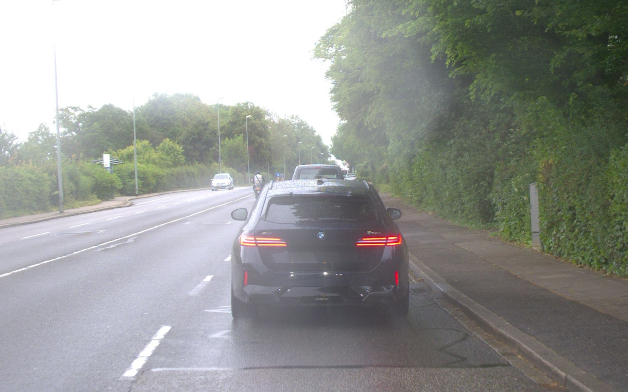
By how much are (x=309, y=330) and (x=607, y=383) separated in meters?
3.65

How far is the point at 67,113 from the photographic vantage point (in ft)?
172

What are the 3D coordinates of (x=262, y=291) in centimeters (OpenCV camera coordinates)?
(-48, 95, 1078)

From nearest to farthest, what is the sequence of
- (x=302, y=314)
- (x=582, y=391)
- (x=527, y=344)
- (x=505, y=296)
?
1. (x=582, y=391)
2. (x=527, y=344)
3. (x=302, y=314)
4. (x=505, y=296)

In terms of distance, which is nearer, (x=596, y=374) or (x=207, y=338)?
(x=596, y=374)

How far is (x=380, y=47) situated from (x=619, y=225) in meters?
19.9

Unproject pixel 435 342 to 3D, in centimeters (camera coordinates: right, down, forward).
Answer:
(117, 141, 1060)

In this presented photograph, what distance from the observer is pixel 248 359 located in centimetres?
1060

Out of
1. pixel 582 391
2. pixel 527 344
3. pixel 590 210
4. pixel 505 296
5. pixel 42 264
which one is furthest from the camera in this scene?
pixel 42 264

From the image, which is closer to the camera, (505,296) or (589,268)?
(505,296)

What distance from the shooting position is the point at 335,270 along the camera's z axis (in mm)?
10730

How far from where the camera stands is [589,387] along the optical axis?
7.72 m

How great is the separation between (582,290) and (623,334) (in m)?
3.55

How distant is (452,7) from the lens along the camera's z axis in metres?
21.1

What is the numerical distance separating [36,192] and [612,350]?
45241mm

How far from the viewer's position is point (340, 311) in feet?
35.0

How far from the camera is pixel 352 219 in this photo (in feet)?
35.4

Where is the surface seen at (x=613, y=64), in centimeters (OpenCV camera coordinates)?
(447, -188, 1662)

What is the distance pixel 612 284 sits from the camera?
13.7m

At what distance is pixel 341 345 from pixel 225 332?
111cm

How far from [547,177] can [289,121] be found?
343 inches

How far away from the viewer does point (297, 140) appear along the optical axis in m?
10.8

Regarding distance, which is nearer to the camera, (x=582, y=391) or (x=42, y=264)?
(x=582, y=391)
